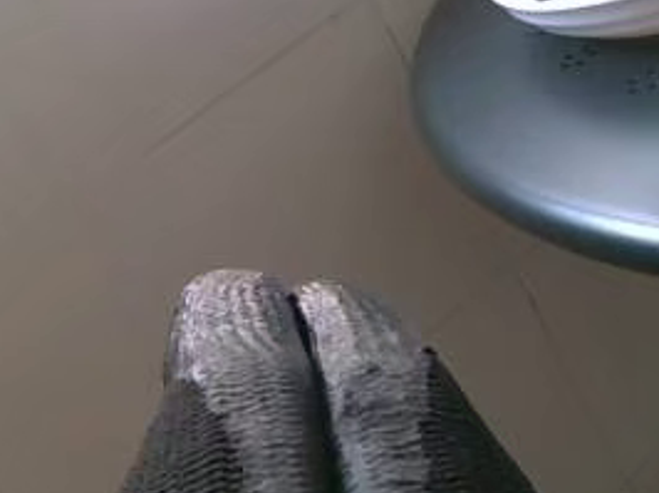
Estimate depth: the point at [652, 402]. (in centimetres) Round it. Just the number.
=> 88
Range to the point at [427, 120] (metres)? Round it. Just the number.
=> 0.49
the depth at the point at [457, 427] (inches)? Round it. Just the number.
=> 3
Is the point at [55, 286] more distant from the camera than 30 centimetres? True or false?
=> True
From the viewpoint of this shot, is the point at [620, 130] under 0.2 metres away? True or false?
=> False
